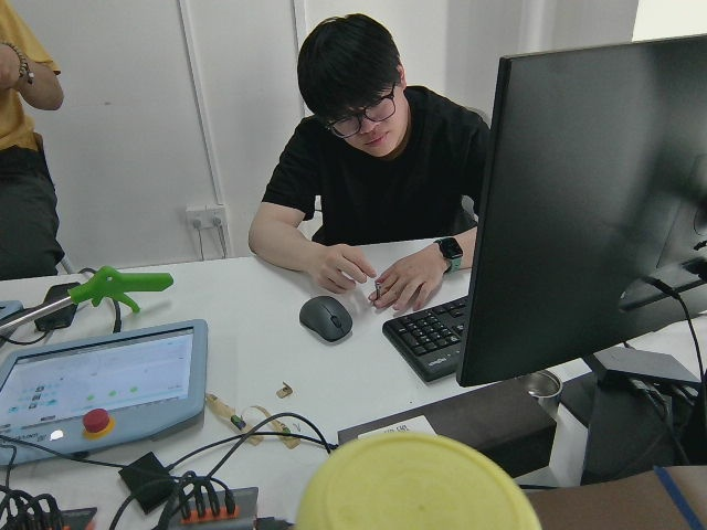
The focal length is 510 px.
Of the spot at [529, 459] and the spot at [144, 107], the shallower in depth is the spot at [529, 459].
As for the spot at [273, 465] and the spot at [69, 165], the farther away is the spot at [69, 165].
The z-distance from the camera to the spot at [141, 89] is 201cm.
The spot at [171, 123] sits 208cm from the camera.
Looking through the camera, the spot at [692, 417] is about 58cm away.
